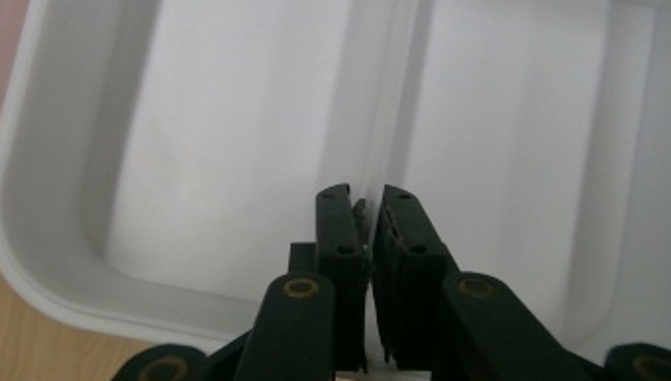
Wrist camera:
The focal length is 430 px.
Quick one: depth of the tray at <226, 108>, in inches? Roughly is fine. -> 7 inches
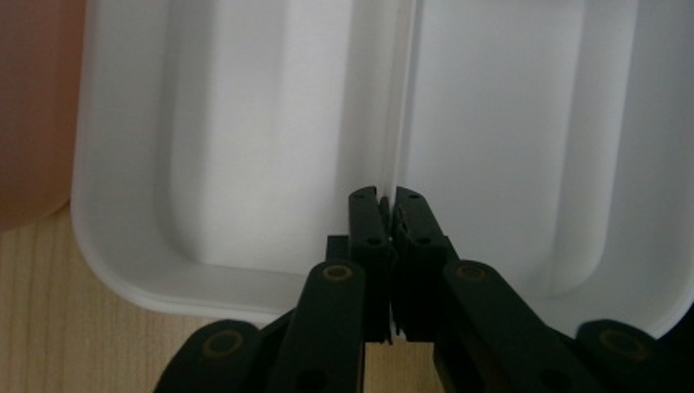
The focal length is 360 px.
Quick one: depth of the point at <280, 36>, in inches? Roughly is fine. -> 4 inches
